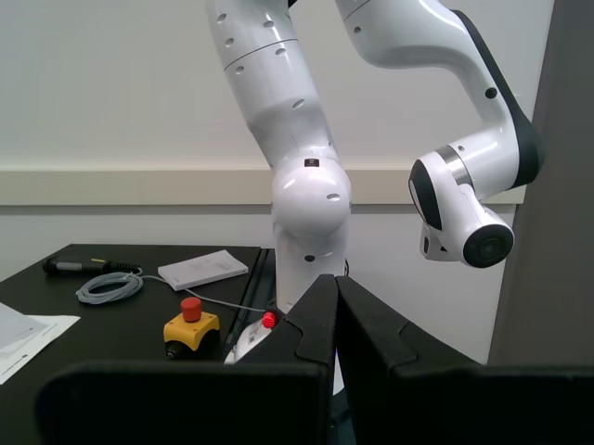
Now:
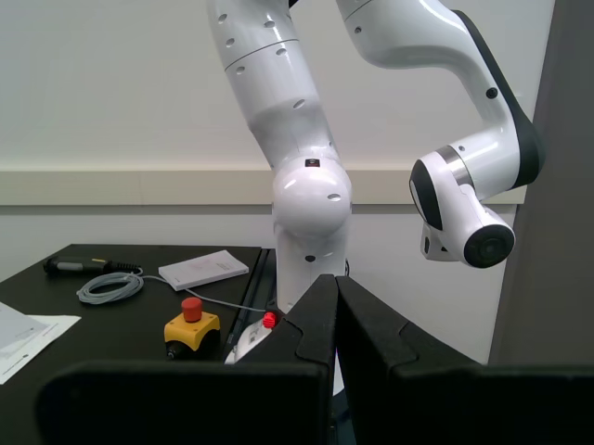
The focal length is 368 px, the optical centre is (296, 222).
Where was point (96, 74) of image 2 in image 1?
[64, 81]
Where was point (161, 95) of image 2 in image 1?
[133, 96]
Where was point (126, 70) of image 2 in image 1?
[94, 75]
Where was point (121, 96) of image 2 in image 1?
[91, 102]
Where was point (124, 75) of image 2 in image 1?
[93, 80]
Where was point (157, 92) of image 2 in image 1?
[128, 94]
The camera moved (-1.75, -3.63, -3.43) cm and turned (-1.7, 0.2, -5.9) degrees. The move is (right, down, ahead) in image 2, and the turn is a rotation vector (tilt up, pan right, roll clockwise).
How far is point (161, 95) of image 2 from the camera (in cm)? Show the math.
Same point in image 1: (133, 96)
Lens distortion: small
Without the rotation = (133, 96) rotated by (1.7, -0.2, 5.9) degrees = (144, 67)
Shift in y = 67 - 95 = -28 px
Pixels from centre = 67 - 222 = -155 px
Depth = (focal length × move down - pixels from centre × move ahead) / shift = (368 × (-3.63) - (-155) × (-3.43)) / (-28) = (-1335.84 - 531.65) / (-28) = -1867.49 / (-28) = 66.7 cm
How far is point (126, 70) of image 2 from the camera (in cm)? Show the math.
Same point in image 1: (94, 75)
Lens distortion: small
Without the rotation = (94, 75) rotated by (1.7, -0.2, 5.9) degrees = (107, 41)
Shift in y = 41 - 70 = -29 px
Pixels from centre = 41 - 222 = -181 px
Depth = (focal length × move down - pixels from centre × move ahead) / shift = (368 × (-3.63) - (-181) × (-3.43)) / (-29) = (-1335.84 - 620.83) / (-29) = -1956.67 / (-29) = 67.5 cm
